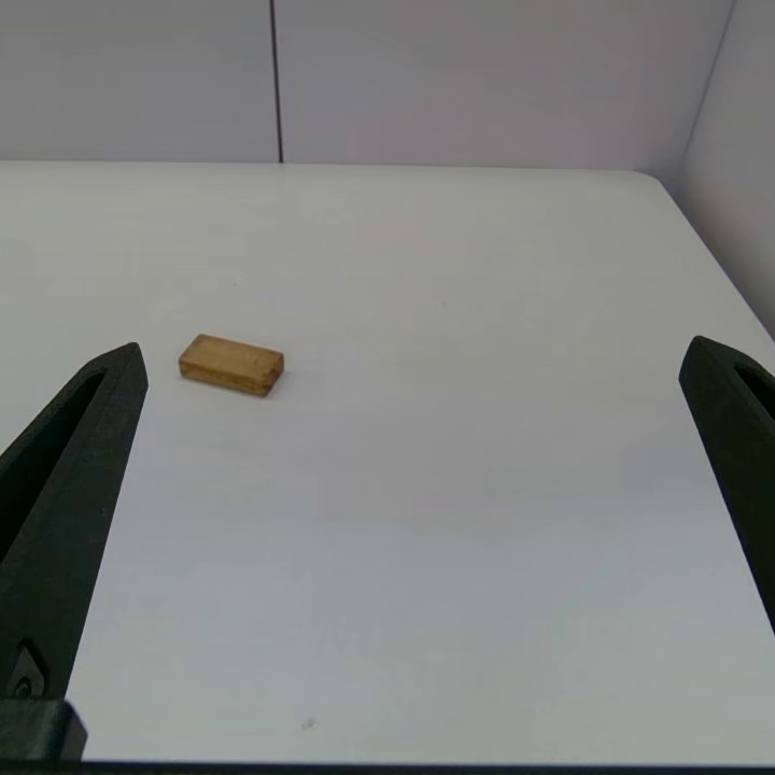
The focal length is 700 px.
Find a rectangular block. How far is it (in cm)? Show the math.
Position in the image: (242, 367)
Edges: (184, 353), (278, 376)
Size in the image = sqrt((278 - 184)^2 + (376 - 353)^2) = 97 px
Physical size: about 5.8 cm
Distance = focal length * physical size / size in the image = 700 * 5.8 / 97 = 41.9 cm
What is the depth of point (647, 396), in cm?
40.3
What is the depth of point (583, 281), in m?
0.50
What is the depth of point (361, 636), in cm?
28.4
